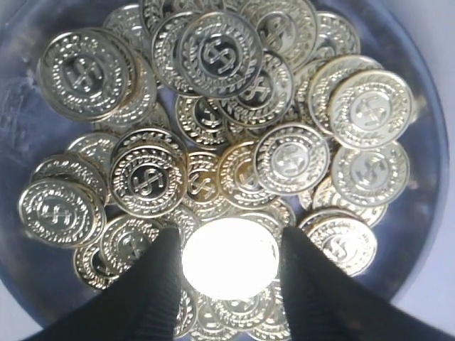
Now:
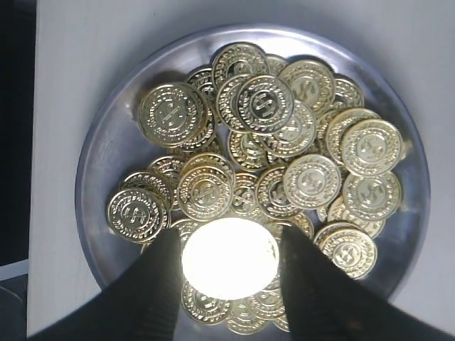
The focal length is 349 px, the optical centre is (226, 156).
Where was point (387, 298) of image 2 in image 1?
[390, 298]
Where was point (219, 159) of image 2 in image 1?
[163, 135]
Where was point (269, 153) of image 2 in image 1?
[232, 124]
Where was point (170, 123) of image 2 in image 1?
[86, 89]
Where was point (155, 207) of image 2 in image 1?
[81, 204]
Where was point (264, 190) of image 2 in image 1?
[227, 173]
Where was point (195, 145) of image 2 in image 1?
[128, 118]
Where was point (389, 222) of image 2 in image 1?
[393, 205]
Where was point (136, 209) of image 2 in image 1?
[57, 206]
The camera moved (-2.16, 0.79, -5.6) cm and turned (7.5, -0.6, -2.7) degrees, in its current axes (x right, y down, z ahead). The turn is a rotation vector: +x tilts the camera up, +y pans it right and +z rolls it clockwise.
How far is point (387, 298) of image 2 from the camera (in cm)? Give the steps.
In image 1: (390, 298)
Lens distortion: small
Without the rotation = (390, 298) rotated by (-7.5, 0.6, 2.7) degrees = (397, 364)
Parallax in y = 364 - 298 = 66 px
Pixels from centre = 364 - 156 = 208 px
Depth = (focal length * move down - pixels from centre * move ahead) / parallax = (349 * 0.79 - 208 * (-5.6)) / 66 = (275.71 - (-1164.8)) / 66 = 1440.51 / 66 = 21.8 cm
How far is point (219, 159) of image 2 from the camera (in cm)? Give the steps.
In image 1: (163, 135)
Lens distortion: small
Without the rotation = (163, 135) rotated by (-7.5, 0.6, 2.7) degrees = (167, 178)
Parallax in x = 167 - 219 = -52 px
Pixels from centre = 167 - 226 = -59 px
Depth = (focal length * move right - pixels from centre * move ahead) / parallax = (349 * (-2.16) - (-59) * (-5.6)) / (-52) = (-753.84 - 330.4) / (-52) = -1084.24 / (-52) = 20.9 cm
